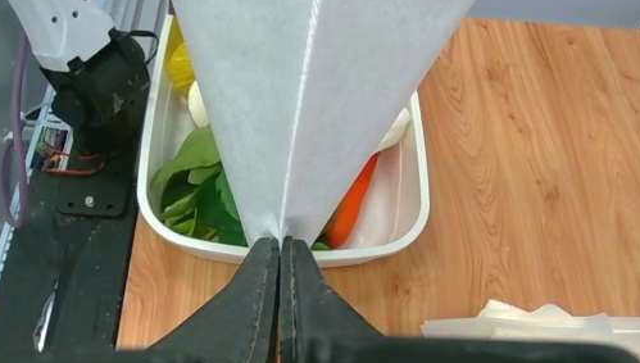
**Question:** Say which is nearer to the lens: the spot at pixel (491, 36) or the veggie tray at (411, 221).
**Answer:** The veggie tray at (411, 221)

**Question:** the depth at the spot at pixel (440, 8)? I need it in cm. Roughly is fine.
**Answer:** 15cm

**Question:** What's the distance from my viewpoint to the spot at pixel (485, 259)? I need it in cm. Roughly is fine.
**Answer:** 60cm

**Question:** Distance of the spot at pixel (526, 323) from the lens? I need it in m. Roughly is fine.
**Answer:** 0.42m

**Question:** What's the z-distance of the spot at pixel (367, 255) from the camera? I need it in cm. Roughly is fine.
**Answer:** 49cm

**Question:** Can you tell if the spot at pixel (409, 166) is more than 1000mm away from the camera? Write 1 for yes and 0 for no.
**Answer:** 0

